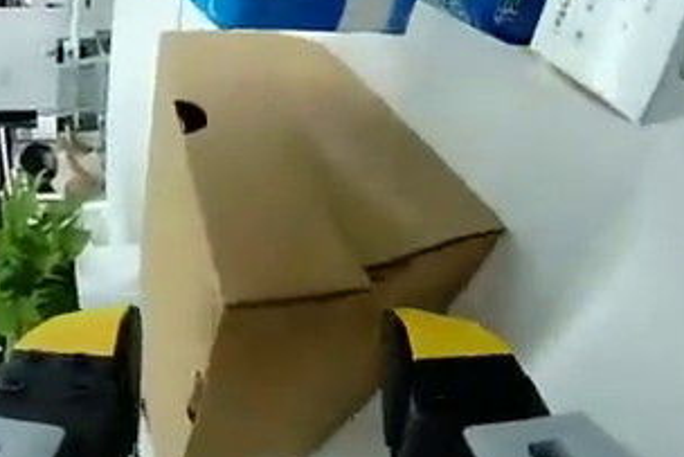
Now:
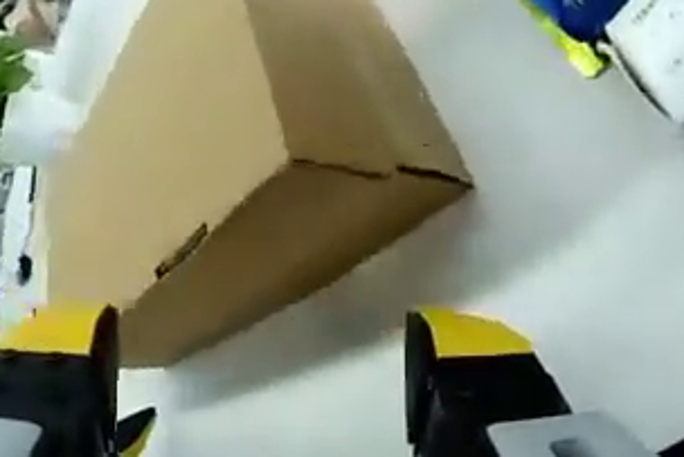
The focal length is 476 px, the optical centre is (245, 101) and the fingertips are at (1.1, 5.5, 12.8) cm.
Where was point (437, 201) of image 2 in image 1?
[476, 255]
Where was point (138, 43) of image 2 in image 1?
[150, 188]
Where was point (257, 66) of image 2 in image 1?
[198, 213]
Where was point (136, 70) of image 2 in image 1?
[153, 215]
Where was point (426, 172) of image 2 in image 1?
[437, 246]
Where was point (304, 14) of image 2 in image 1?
[262, 131]
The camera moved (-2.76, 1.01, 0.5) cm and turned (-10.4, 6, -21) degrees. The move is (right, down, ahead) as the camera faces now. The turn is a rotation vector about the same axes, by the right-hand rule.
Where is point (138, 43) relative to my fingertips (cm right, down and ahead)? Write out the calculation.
In image 1: (150, 188)
Lens distortion: small
Corrected for the turn = (150, 188) rotated by (10.4, -6, 21) degrees = (89, 54)
Disparity in x = 89 - 138 = -49 px
Pixels from centre = 89 - 245 = -156 px
Depth = (focal length * move right - pixels from centre * move ahead) / disparity = (476 * (-2.76) - (-156) * 0.5) / (-49) = (-1313.76 - (-78)) / (-49) = -1235.76 / (-49) = 25.2 cm
Right of the camera ~ -5.8 cm
Down from the camera ~ -3.1 cm
From the fingertips = (right, down, depth) - fingertips = (-5.8, -3.1, 25.2) - (1.1, 5.5, 12.8) = (-6.9, -8.6, 12.4) cm
Between the fingers? no
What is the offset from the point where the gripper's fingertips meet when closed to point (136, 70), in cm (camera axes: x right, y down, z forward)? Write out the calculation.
In image 1: (153, 215)
Lens distortion: small
Corrected for the turn = (153, 215) rotated by (10.4, -6, 21) degrees = (84, 81)
Disparity in x = 84 - 136 = -52 px
Pixels from centre = 84 - 245 = -161 px
Depth = (focal length * move right - pixels from centre * move ahead) / disparity = (476 * (-2.76) - (-161) * 0.5) / (-52) = (-1313.76 - (-80.5)) / (-52) = -1233.26 / (-52) = 23.7 cm
Right of the camera = (x - centre x) * depth / focal length = (136 - 245) * 23.7 / 476 = -5.4 cm
Down from the camera = (y - centre y) * depth / focal length = (70 - 101) * 23.7 / 476 = -1.5 cm
From the fingertips = (right, down, depth) - fingertips = (-5.4, -1.5, 23.7) - (1.1, 5.5, 12.8) = (-6.5, -7.0, 10.9) cm
Between the fingers? no
